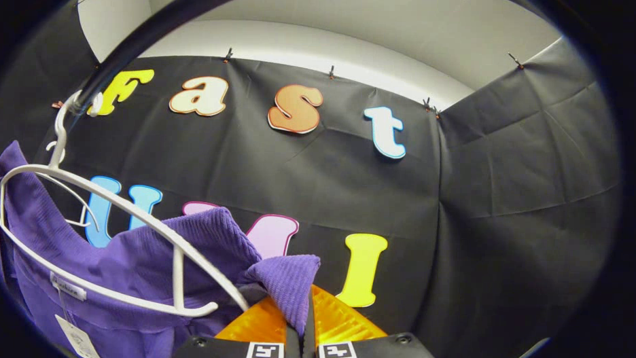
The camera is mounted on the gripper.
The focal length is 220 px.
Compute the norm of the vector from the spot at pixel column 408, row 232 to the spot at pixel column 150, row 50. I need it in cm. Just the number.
173.8
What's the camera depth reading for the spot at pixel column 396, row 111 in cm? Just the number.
94.3
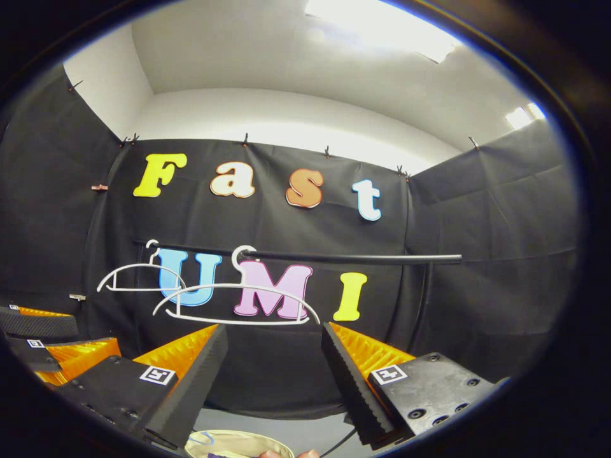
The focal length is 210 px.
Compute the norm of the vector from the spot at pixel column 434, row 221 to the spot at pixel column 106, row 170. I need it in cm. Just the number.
188.4
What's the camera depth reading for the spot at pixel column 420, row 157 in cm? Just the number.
185.5
